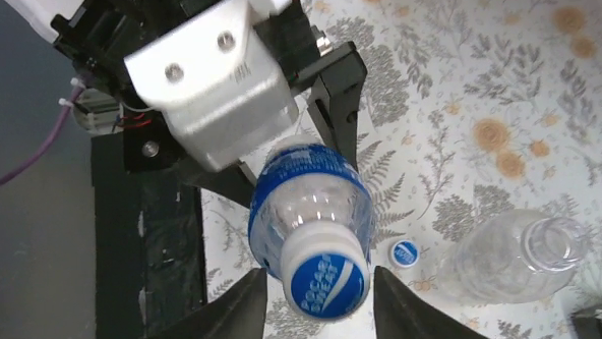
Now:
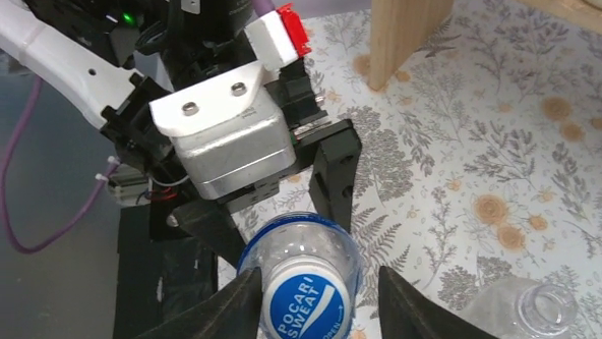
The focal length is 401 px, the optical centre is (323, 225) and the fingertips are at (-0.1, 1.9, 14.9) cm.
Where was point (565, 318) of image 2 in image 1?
[575, 253]
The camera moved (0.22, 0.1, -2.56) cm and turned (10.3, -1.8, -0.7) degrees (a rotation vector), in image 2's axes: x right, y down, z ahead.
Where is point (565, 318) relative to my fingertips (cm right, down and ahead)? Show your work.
Match in image 1: (575, 253)
Lens distortion: small
Corrected for the turn = (575, 253) rotated by (-10.3, 1.8, 0.7) degrees = (600, 332)
Disparity in x = 600 − 565 = 35 px
Pixels from centre = 600 − 323 = 277 px
Depth = (focal length × move right − pixels from centre × move ahead) ÷ disparity = (401 × 0.22 − 277 × (-2.56)) ÷ 35 = (88.22 − (-709.12)) ÷ 35 = 797.34 ÷ 35 = 22.8 cm
Right of the camera ≈ 14.0 cm
Down from the camera ≈ 5.3 cm
From the fingertips = (right, down, depth) − fingertips = (14.0, 5.3, 22.8) − (-0.1, 1.9, 14.9) = (14.1, 3.4, 7.9) cm
Is that point where the fingertips would close? no
